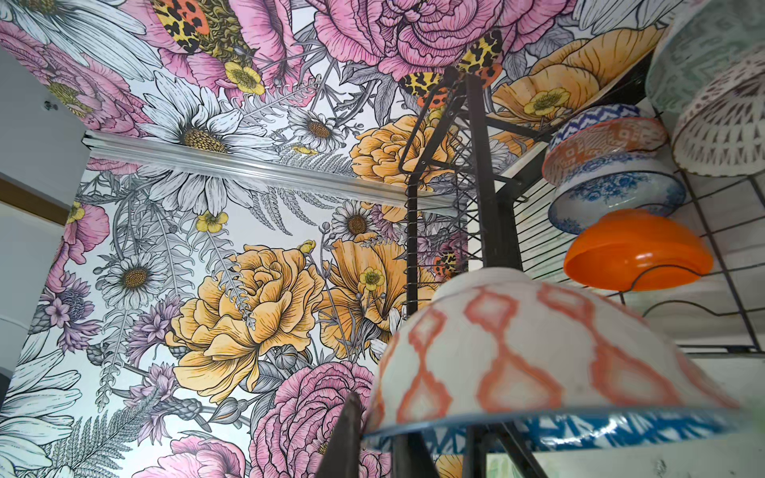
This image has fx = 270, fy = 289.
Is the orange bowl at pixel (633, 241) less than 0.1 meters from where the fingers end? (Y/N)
N
